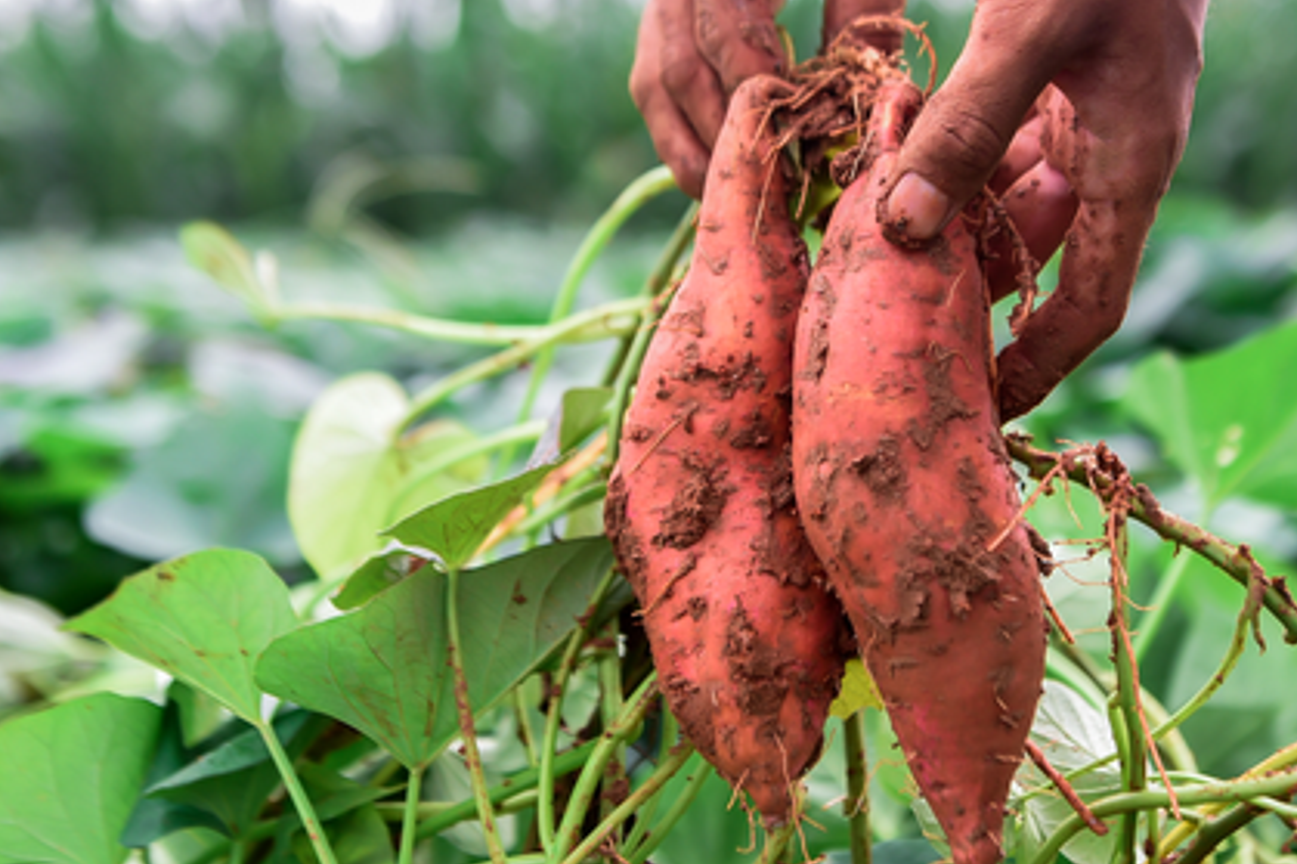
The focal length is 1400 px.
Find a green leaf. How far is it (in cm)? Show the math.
Pixel: (413, 645)
Edge pixels: (283, 698), (611, 562)
Apparent size = √((611 - 283)² + (698 - 562)²) = 355 px
Actual size ≈ 10.2 cm
Distance from the camera = focal length · actual size / apparent size = 1400 · 10.2 / 355 = 40.2 cm
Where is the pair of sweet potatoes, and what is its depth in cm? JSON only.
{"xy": [831, 497], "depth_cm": 34.2}
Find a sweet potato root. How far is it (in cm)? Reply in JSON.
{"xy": [923, 518], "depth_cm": 33.7}
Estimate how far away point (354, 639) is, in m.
0.391
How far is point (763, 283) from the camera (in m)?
0.381
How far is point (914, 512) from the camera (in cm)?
33.7
